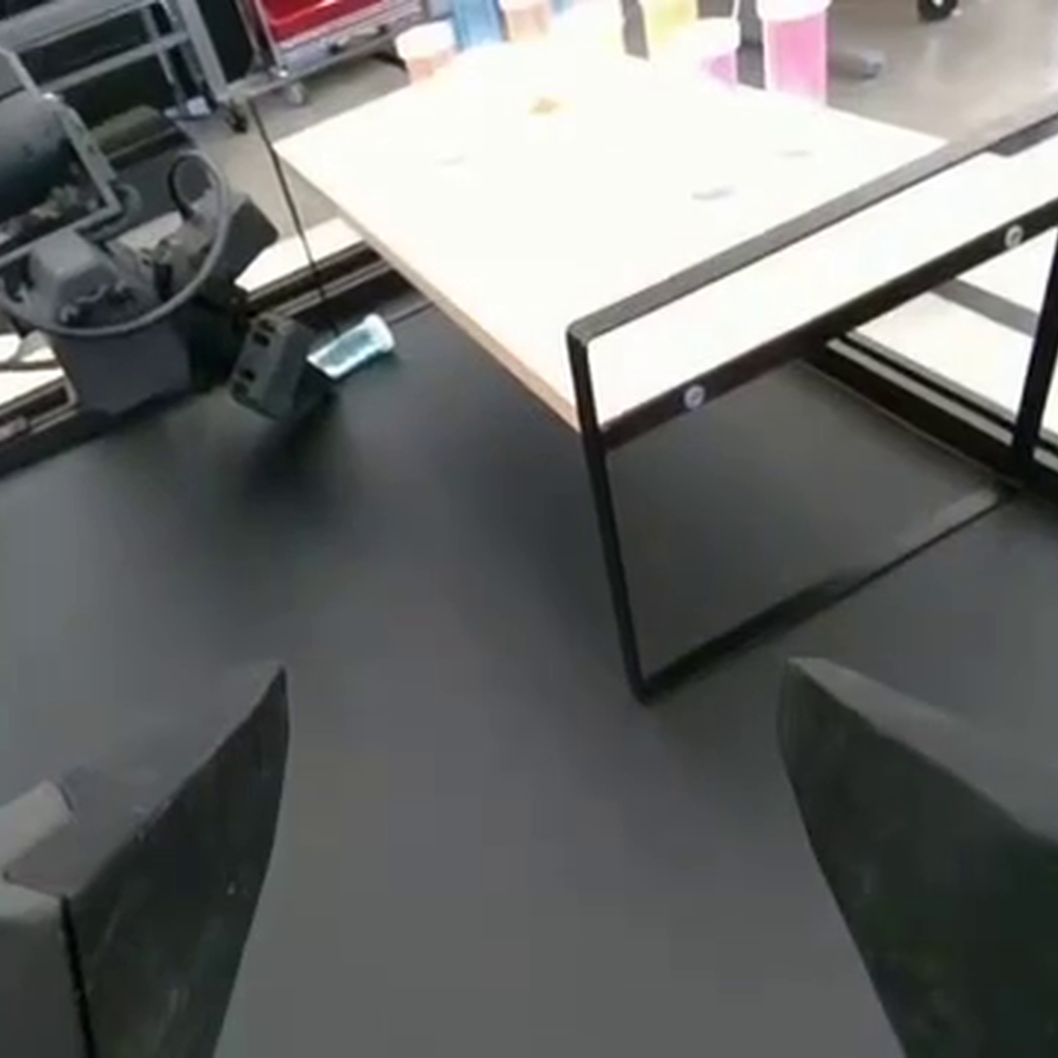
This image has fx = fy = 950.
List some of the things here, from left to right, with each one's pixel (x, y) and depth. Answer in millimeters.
1. orange cup: [427, 48], 457 mm
2. pink cup: [709, 45], 348 mm

